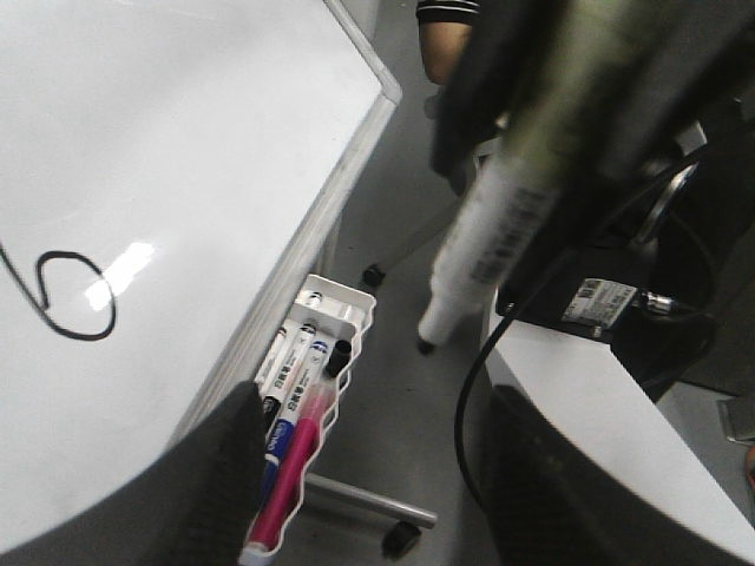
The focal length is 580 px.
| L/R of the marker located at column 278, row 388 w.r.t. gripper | Left. |
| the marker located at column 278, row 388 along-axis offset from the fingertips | 11.4 inches. |
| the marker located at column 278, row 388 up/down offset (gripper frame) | Down by 7.0 inches. |
